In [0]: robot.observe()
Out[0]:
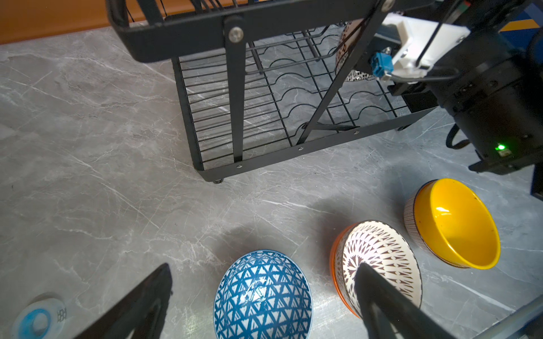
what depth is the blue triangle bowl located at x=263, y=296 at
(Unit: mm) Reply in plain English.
Approximately 264 millimetres.
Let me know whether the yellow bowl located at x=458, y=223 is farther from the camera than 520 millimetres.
Nope.
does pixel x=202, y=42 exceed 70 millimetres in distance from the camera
Yep.
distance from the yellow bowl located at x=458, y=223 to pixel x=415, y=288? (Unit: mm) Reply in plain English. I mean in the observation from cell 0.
approx 133 millimetres
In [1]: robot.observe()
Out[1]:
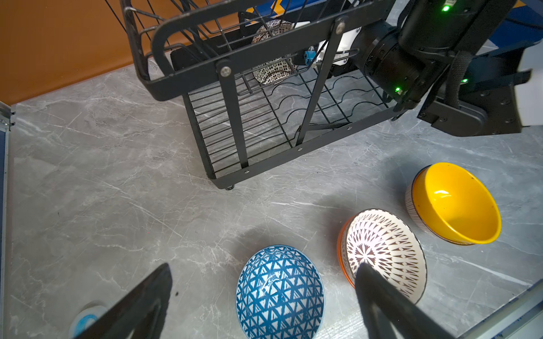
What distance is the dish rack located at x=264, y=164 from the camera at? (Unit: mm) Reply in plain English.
Looks like 312 millimetres.
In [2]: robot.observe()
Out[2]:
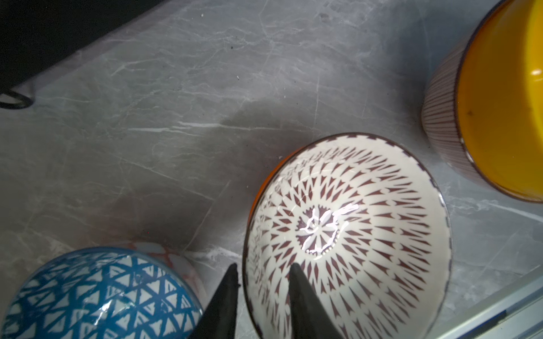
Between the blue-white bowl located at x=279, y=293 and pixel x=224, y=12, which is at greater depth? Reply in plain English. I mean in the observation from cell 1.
The blue-white bowl located at x=279, y=293 is more distant.
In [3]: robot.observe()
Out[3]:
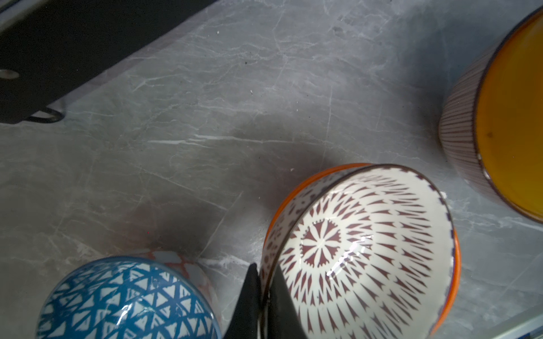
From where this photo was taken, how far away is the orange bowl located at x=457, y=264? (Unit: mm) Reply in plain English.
That's 107 millimetres.
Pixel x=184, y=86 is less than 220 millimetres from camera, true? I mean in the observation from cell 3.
Yep.
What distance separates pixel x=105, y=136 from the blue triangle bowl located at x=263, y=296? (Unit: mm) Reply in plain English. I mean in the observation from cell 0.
Close to 351 millimetres.
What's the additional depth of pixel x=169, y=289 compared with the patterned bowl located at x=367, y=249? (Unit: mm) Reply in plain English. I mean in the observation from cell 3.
Roughly 24 millimetres farther from the camera.
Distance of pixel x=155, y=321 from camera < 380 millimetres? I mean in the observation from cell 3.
Yep.
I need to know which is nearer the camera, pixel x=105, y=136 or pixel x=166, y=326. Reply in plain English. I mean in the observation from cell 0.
Pixel x=166, y=326 is closer.
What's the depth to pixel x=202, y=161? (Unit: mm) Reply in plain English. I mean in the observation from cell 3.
The camera is 163 millimetres from pixel x=202, y=161.
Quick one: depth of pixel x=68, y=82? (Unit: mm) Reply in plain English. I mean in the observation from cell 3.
It's roughly 131 millimetres from the lens.
